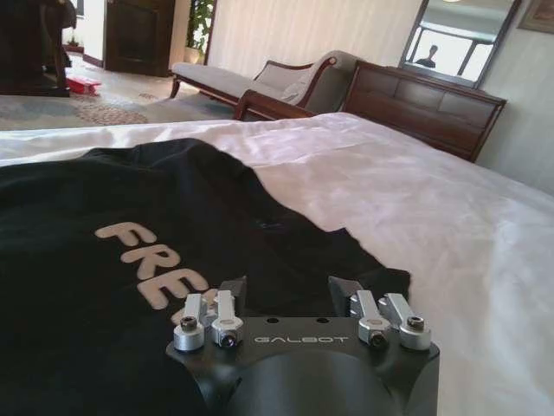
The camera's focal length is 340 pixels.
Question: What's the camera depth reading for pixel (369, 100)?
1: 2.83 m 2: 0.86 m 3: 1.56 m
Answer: 1

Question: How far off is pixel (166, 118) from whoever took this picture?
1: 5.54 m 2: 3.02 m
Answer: 2

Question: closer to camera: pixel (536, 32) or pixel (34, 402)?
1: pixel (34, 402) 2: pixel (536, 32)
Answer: 1

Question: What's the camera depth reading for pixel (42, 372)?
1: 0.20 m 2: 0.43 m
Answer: 1

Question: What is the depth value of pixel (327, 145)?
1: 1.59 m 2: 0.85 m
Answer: 2

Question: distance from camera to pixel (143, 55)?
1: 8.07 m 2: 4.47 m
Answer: 2

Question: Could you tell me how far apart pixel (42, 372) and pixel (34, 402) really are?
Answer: 0.02 m.

